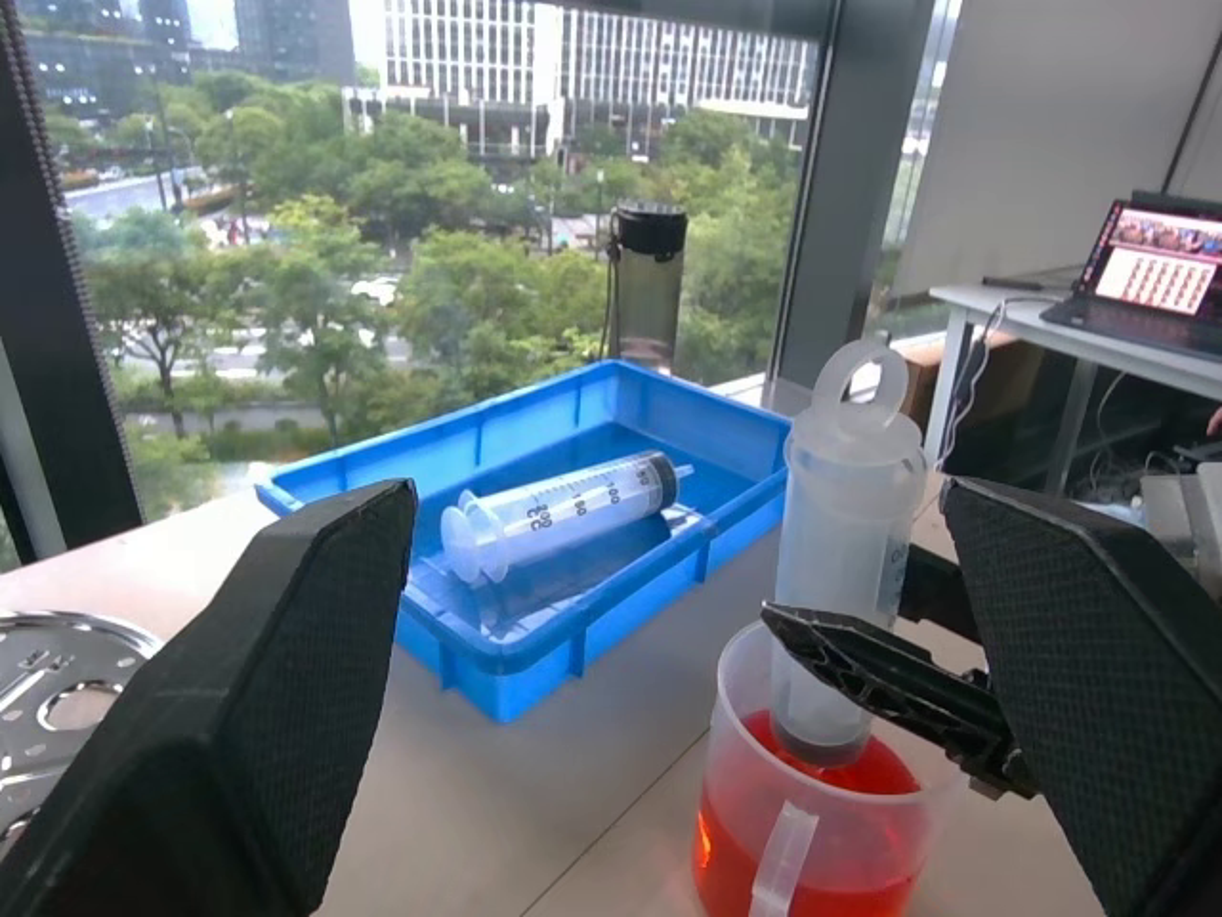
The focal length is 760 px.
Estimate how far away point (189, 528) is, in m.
0.455
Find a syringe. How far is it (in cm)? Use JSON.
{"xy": [493, 533], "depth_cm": 42.3}
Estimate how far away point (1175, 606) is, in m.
0.065
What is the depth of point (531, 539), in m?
0.433
